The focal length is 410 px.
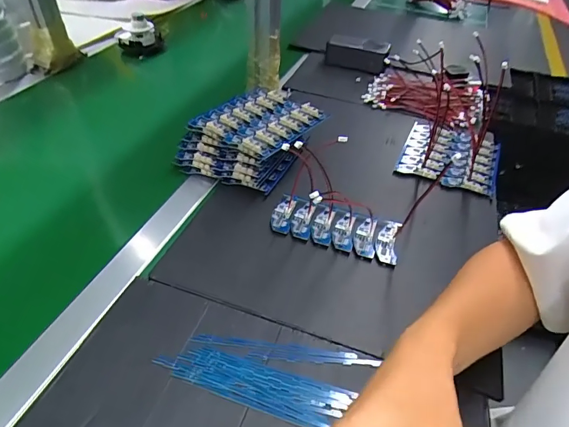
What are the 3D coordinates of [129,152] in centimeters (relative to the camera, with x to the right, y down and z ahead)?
(-39.5, -15.5, 103.8)

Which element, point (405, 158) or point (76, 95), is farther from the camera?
point (76, 95)

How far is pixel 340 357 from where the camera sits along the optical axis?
1.248 ft

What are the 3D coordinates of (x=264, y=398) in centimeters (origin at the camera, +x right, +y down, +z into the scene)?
(-1.7, 15.9, 35.1)

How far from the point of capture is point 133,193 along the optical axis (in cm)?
103.7

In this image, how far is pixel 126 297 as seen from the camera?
1.383 feet

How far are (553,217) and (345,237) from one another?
21.2 cm

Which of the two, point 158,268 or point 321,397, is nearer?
point 321,397

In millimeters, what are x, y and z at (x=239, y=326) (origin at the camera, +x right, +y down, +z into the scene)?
(-44, 111, 400)

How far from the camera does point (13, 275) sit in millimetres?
863

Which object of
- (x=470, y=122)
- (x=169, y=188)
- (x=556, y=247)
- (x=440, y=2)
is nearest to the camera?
(x=556, y=247)

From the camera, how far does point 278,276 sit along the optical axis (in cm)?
45.7

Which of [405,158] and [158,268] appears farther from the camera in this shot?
[405,158]

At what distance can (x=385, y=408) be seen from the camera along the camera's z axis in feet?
0.72

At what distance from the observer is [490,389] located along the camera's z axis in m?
0.36

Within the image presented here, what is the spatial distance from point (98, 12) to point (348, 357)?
1.17 m

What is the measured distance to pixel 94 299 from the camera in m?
0.44

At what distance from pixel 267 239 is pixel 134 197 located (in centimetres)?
66.3

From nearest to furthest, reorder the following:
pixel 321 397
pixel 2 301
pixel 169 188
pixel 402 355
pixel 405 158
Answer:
pixel 402 355 → pixel 321 397 → pixel 405 158 → pixel 2 301 → pixel 169 188

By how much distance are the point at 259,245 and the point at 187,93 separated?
1.11 m

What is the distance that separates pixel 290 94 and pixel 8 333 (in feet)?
2.49

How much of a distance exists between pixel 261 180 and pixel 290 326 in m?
0.21

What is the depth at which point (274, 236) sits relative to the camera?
1.612ft
